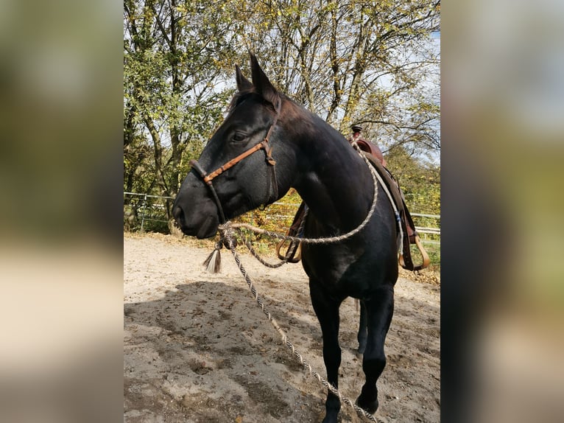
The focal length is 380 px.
The real-world length of the decorative tassel comes to approximately 0.11m.
The real-world width of the decorative tassel is close to 0.06m.
From the image, the width of the stirrup at (423,255) is estimated at 0.13m.
By my estimate, the stirrup at (423,255) is 1.87m from the camera.
